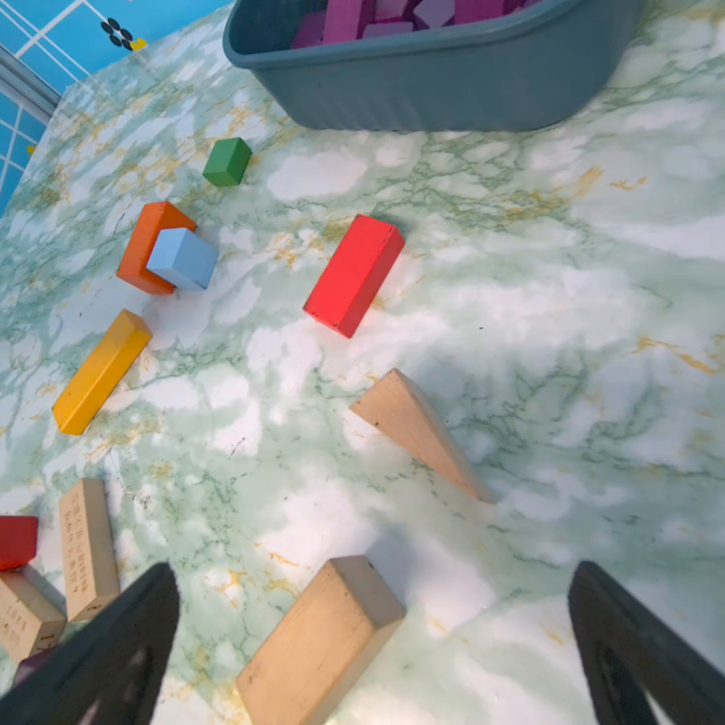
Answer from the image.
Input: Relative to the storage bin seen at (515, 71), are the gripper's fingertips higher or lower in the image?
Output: lower
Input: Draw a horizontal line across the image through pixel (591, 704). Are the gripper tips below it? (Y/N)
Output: N
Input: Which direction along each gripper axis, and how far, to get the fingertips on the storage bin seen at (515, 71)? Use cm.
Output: 6.4 cm to the right, 11.2 cm up, 14.6 cm forward
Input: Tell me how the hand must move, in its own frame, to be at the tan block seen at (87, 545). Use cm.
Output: 16.4 cm to the left, 11.4 cm down, 10.4 cm forward
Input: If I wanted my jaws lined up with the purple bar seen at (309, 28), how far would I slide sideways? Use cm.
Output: 4.1 cm to the left
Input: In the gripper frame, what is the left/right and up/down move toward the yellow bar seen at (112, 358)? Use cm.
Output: 18.3 cm to the left, 4.5 cm down
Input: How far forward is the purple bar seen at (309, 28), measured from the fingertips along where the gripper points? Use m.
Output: 0.290 m
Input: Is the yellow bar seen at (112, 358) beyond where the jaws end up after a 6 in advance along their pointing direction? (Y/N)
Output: Y
